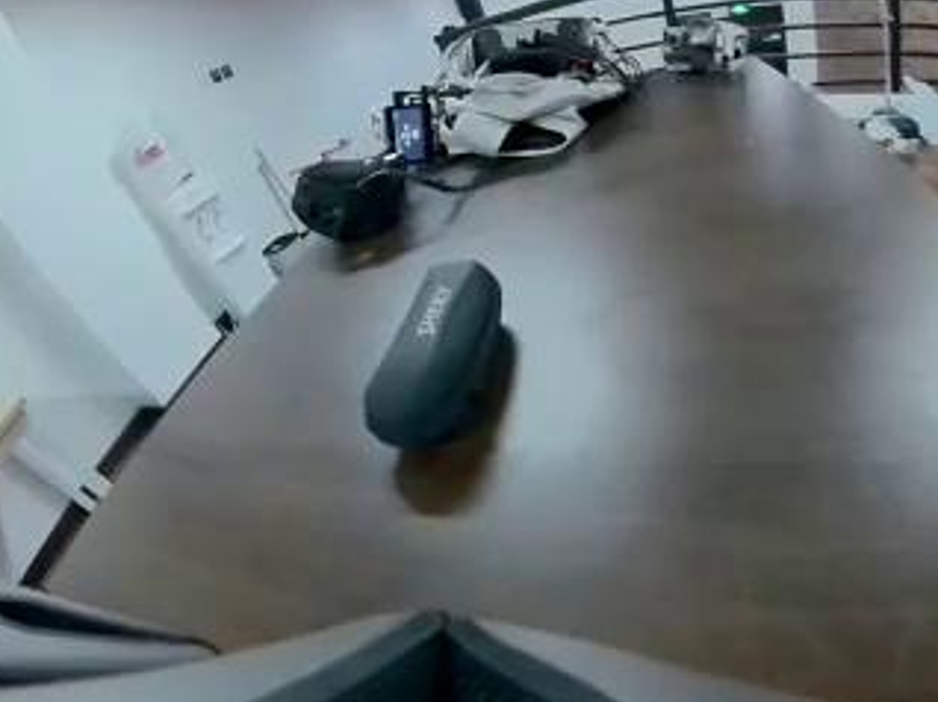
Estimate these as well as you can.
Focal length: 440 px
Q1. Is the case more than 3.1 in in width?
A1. no

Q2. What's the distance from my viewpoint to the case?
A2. around 10.3 in

